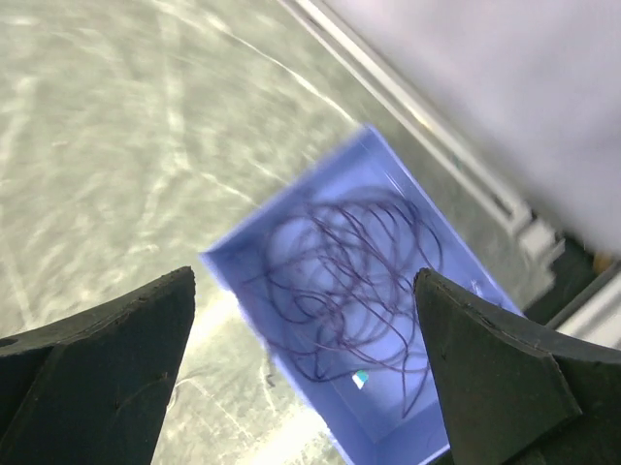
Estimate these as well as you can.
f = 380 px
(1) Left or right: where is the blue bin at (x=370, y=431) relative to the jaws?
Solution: right
